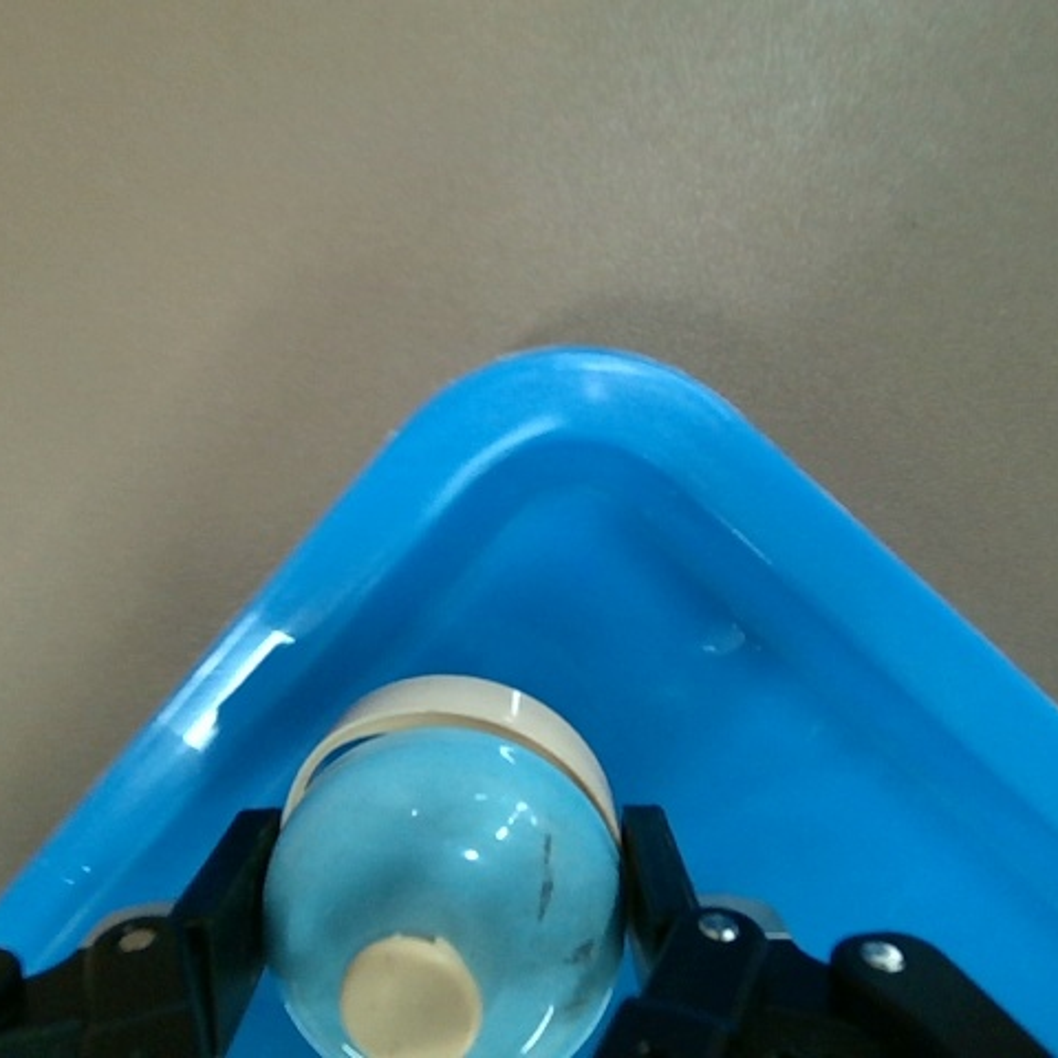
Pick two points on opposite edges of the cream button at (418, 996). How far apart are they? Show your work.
Real size ≈ 1.9 cm
Edges: (342, 996), (481, 996)
Size in pixels = 481 - 342 = 139 px
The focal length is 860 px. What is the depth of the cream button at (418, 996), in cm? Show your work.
Distance from the camera = focal length · real size / size in pixels = 860 · 1.9 / 139 = 11.8 cm
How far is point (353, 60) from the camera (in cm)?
16.1
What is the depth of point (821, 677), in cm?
16.4
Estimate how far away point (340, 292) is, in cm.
16.7
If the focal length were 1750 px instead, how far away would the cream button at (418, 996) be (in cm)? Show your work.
Distance from the camera = focal length · real size / size in pixels = 1750 · 1.9 / 139 = 23.9 cm
